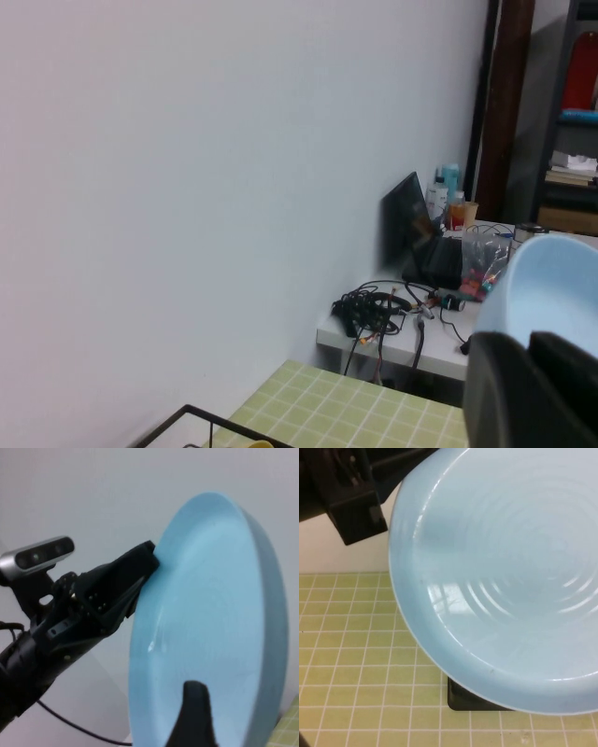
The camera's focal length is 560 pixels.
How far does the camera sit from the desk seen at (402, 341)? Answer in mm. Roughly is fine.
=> 963
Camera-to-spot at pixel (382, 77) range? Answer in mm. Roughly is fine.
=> 1030
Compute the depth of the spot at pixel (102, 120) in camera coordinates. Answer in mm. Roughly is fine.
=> 469
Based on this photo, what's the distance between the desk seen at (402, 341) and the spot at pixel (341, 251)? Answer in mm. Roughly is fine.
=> 186
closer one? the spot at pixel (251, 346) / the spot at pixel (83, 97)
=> spot at pixel (83, 97)
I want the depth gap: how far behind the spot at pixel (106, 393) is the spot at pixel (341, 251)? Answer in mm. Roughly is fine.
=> 461
